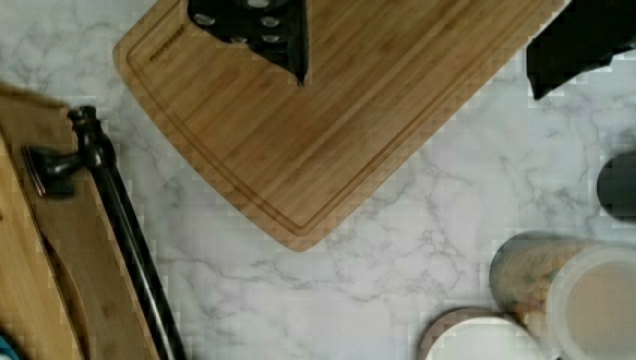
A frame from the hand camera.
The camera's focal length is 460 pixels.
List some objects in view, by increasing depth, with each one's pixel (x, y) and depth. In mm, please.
1. white round lid: [591, 311]; 333 mm
2. clear plastic container: [578, 297]; 334 mm
3. wooden cutting board: [66, 287]; 380 mm
4. wooden cutting board: [384, 77]; 466 mm

